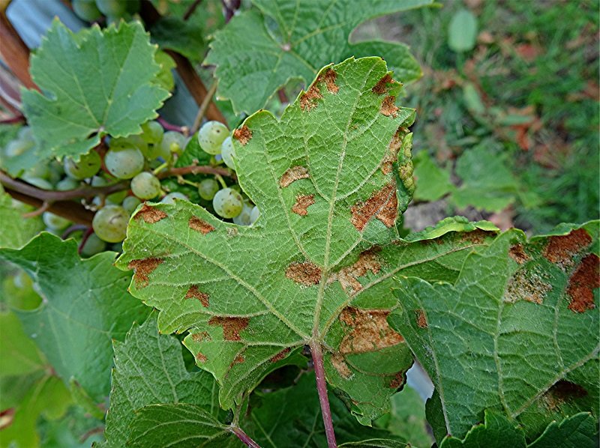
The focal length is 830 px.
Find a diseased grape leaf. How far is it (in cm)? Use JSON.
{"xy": [301, 243], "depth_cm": 21.4}
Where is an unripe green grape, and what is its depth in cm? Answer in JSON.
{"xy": [124, 162], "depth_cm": 26.3}
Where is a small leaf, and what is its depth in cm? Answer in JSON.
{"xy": [91, 87], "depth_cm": 27.7}
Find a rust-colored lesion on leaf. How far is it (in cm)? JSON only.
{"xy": [367, 330], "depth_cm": 22.2}
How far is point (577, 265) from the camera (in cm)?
19.9
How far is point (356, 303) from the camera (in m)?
0.219
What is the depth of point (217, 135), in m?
0.253
